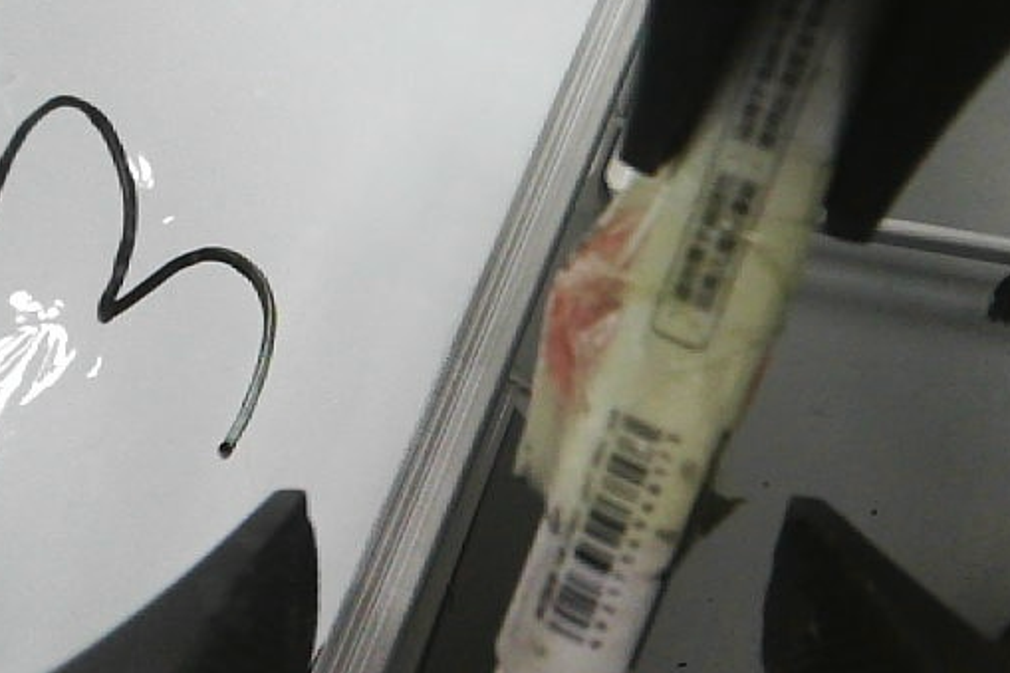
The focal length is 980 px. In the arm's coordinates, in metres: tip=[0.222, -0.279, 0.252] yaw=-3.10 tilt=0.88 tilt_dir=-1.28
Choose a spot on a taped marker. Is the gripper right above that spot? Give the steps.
Taped marker: at (671, 328)
Where the gripper would land: (541, 564)
Error right in the picture ≈ 0.020 m
Error up in the picture ≈ 0.015 m
Picture right, in the arm's axes = (cos(yaw), sin(yaw)) = (cos(-3.10), sin(-3.10)) = (-0.999, -0.042)
Picture up, in the arm's axes = (-sin(yaw), cos(yaw)) = (0.042, -0.999)
Move = error right × picture right + error up × picture up = 0.020 × (-0.999, -0.042) + 0.015 × (0.042, -0.999) = (-0.019, -0.016) m
Target = tip + move = (0.222, -0.279) + (-0.019, -0.016) = (0.203, -0.295) m
Distance to move = √((-0.019)² + (-0.016)²) = 0.025 m
Lined up (within 0.02 m)? 0.025 ≥ 0.02, so no
